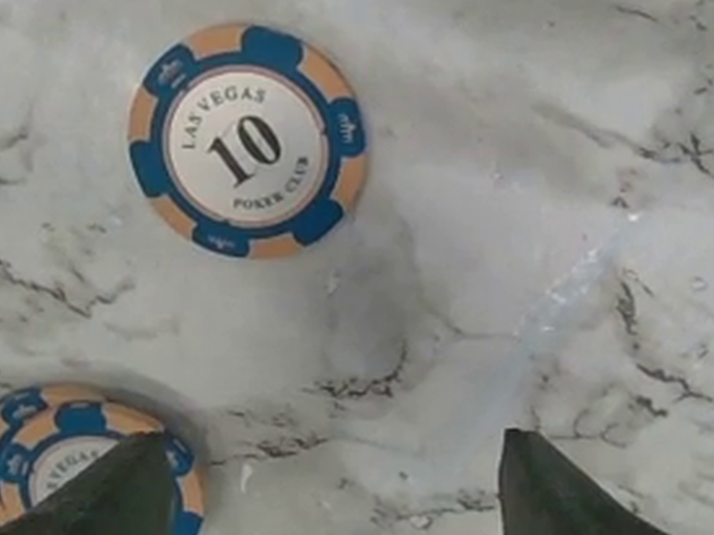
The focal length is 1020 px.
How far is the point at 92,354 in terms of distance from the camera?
19.5 centimetres

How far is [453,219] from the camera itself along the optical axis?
0.178 m

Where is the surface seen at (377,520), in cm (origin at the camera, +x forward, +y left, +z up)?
(20.5, -0.4, -5.1)

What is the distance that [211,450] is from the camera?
201 mm

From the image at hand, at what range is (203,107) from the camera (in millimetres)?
173

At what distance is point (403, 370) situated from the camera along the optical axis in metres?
0.191

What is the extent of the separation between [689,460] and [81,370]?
0.118 metres

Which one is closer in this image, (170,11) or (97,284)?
(170,11)

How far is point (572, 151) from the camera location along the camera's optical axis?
6.76 inches

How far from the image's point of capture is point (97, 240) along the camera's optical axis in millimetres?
185

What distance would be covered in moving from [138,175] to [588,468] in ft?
0.331

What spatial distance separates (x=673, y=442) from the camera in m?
0.192

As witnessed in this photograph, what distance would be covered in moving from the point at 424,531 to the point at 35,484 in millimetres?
77

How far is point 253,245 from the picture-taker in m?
0.182

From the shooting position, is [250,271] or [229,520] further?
[229,520]

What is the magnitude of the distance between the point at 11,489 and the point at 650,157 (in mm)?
135

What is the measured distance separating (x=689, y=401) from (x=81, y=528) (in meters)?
0.124

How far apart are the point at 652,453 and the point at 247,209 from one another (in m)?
0.090

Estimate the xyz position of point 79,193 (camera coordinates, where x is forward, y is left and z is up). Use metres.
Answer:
(0.182, 0.049, 0.013)

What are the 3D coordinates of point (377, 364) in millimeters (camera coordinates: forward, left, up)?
(191, -4, -18)

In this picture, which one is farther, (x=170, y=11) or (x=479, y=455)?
(x=479, y=455)
